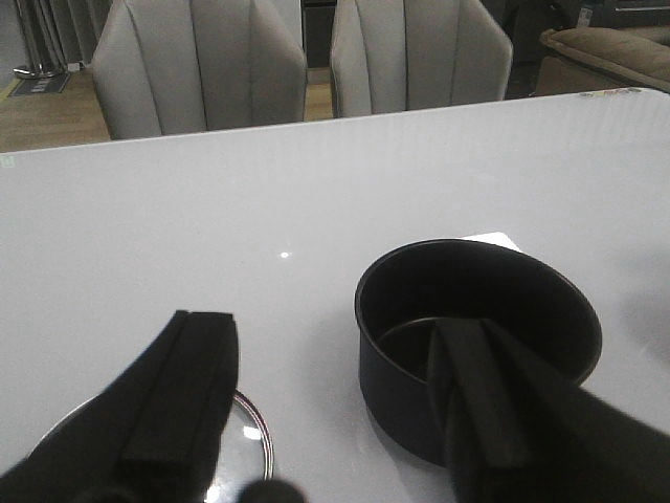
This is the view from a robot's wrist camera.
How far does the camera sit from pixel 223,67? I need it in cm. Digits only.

126

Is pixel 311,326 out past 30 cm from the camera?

Yes.

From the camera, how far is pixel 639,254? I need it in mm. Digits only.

561

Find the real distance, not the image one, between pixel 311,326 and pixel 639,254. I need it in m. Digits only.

0.37

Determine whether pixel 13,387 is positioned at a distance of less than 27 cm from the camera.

No.

